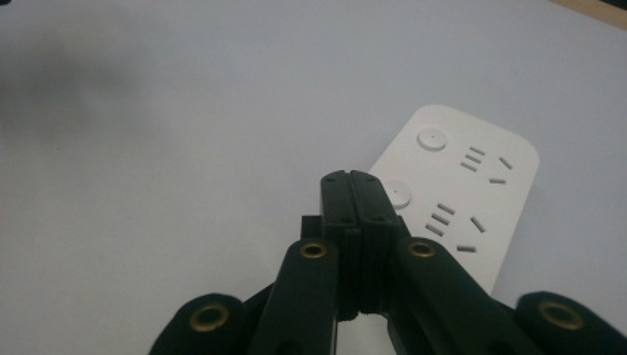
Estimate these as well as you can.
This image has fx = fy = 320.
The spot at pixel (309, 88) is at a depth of 24.9 centimetres.
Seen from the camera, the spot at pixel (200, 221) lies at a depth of 17.6 centimetres.
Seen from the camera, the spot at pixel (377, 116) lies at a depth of 22.9 centimetres.
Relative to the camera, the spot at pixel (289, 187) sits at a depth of 19.1 centimetres.
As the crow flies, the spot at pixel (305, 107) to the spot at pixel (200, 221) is 11.1 centimetres.
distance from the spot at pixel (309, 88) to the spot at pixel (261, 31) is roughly 9.6 centimetres
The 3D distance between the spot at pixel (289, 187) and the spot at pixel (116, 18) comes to 27.2 centimetres.
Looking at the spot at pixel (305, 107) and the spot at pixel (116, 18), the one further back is the spot at pixel (116, 18).
